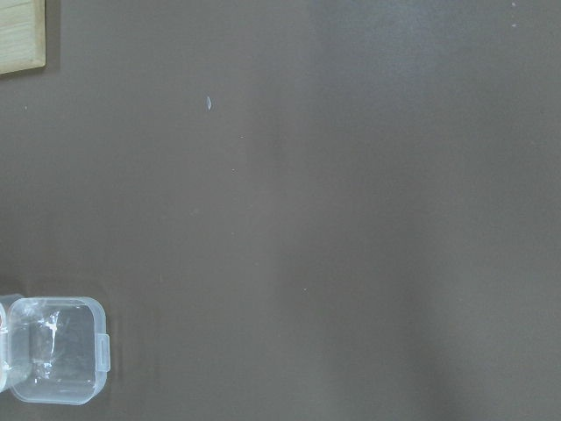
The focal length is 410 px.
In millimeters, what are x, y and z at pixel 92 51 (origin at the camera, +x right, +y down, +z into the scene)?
(-200, -167, 429)

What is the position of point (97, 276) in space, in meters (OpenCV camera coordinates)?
(-0.191, 0.070, 0.420)

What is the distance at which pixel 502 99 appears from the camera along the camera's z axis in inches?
12.69

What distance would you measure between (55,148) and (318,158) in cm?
28.9

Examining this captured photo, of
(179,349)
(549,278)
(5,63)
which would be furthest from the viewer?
(5,63)

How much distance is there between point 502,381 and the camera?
0.318 m

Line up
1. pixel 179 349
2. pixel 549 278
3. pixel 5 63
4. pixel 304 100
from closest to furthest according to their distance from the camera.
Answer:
pixel 549 278, pixel 304 100, pixel 179 349, pixel 5 63

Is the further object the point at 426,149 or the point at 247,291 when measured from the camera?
the point at 247,291

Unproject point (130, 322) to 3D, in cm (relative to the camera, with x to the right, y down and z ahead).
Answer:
(-15.3, 11.4, 40.8)

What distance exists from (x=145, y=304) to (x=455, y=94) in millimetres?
344

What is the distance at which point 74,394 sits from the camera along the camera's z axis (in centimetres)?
40.3

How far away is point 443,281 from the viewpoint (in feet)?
1.088

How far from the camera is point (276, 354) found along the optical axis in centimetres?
36.8

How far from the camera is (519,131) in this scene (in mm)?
319

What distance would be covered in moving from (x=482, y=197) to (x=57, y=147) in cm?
42.3

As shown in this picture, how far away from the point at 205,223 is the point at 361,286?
157mm

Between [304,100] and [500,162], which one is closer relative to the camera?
[500,162]

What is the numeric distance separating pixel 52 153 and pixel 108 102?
0.087 meters

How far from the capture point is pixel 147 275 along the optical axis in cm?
40.4

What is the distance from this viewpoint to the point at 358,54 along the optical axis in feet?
1.160

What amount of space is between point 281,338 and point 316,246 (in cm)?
8.9

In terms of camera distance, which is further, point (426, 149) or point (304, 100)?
point (304, 100)

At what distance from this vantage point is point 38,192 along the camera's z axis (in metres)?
0.444
